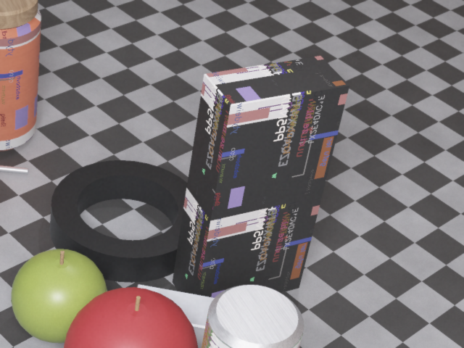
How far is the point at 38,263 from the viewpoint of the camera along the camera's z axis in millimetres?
716

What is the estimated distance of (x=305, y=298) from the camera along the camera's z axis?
31.83 inches

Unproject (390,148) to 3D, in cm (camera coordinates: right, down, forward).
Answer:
(14.1, -2.3, 97.8)

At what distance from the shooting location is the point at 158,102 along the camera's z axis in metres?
0.98

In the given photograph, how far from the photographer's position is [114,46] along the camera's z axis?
1.05 metres

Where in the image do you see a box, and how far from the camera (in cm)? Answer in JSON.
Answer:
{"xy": [257, 175], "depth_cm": 71.7}

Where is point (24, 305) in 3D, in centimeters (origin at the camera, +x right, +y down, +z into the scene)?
(-13.4, 8.5, 70.8)

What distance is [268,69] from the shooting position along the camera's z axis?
27.81 inches

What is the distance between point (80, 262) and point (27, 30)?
0.686 ft

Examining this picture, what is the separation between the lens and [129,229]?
33.10 inches

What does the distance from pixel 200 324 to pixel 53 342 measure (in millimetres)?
97

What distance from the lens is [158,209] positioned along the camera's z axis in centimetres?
86.4

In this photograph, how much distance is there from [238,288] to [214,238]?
0.13 metres

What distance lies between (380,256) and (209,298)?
0.556 feet

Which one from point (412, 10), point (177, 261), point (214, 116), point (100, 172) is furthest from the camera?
point (412, 10)

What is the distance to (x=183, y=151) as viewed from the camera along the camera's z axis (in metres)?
0.93

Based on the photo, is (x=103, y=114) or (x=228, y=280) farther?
(x=103, y=114)

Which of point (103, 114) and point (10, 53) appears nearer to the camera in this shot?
point (10, 53)
